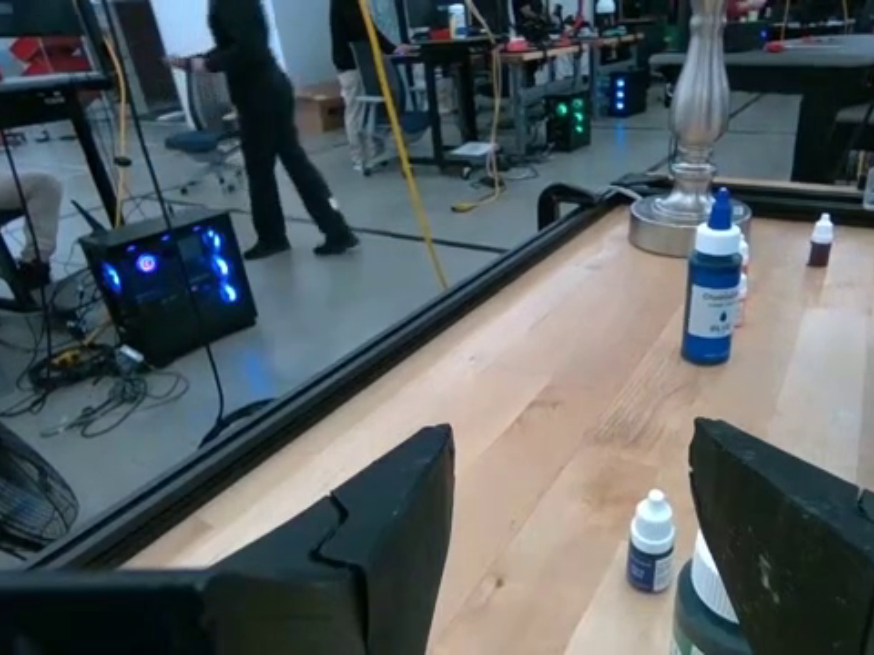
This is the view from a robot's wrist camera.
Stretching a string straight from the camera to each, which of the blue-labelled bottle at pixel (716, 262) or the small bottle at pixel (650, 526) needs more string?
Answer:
The blue-labelled bottle.
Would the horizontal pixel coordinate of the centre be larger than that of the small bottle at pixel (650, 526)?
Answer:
No.
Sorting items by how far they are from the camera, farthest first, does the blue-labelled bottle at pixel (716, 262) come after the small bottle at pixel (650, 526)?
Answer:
No.
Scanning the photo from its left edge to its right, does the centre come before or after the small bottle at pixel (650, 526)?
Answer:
Before.
